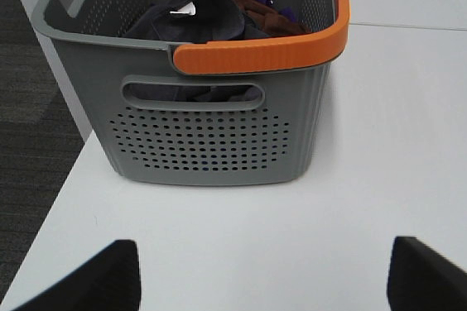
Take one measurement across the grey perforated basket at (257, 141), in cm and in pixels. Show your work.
True size ≈ 21.9 cm
Opposite edges: (72, 82), (324, 82)
Apparent size = 324 − 72 = 252 px
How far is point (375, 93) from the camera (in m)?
0.58
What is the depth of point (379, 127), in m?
0.53
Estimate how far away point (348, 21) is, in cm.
33.4
